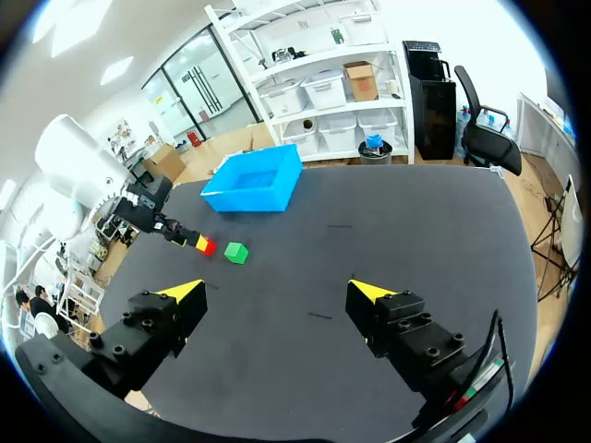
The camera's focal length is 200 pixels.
**Question:** how much further is the blue box near 254,181 than point 371,253 from the cam
(Unit: centimetres)
**Answer:** Approximately 26.5 cm.

**Question:** how much further is point 361,64 than point 339,331 from the cam
(Unit: centimetres)
**Answer:** Approximately 75.5 cm.

**Question:** how much further is point 268,235 than point 294,327 from the cam
(Unit: centimetres)
**Answer:** Approximately 14.1 cm.

**Question:** Is point 388,71 more than 200 cm from where the picture was taken?
**Answer:** No.

**Question:** Work out how far point 244,323 is from the camera's viewpoint. (Unit: centimetres)
**Answer:** Approximately 27.8 cm.

**Question:** how far between point 244,323 and the blue box near 254,181
(Unit: centimetres)
**Answer:** Approximately 38.2 cm.

